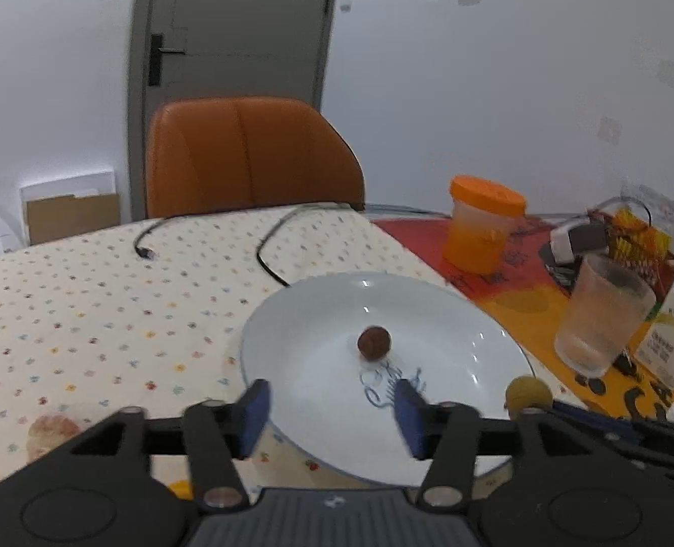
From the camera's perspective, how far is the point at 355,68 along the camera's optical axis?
1.37 m

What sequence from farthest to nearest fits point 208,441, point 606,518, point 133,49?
point 133,49, point 208,441, point 606,518

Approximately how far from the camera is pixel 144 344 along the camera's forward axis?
0.872 ft

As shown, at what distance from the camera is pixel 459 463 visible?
0.226 ft

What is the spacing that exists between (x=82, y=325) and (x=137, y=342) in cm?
6.4

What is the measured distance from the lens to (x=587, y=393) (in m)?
0.28

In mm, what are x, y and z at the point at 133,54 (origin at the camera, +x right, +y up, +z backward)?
(-801, 897, -1159)

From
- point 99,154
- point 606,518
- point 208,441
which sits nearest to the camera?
point 606,518

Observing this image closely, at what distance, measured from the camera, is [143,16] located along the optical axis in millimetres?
1092

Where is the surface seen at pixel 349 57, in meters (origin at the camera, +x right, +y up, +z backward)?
(0.052, 0.906, -1.391)

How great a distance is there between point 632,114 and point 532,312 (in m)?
0.55

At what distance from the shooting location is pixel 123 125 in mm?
1300

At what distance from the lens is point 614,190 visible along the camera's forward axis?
0.62m

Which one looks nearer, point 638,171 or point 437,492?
point 437,492

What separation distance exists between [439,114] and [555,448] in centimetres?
113.8

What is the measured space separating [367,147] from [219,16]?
0.86 meters

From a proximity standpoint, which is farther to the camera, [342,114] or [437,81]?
[342,114]

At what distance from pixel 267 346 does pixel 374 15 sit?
1432mm

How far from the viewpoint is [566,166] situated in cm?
71.8

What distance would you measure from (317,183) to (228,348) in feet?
1.75

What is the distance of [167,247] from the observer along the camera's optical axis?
1.340 ft

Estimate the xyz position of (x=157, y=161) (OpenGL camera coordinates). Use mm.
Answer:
(-265, 170, -498)
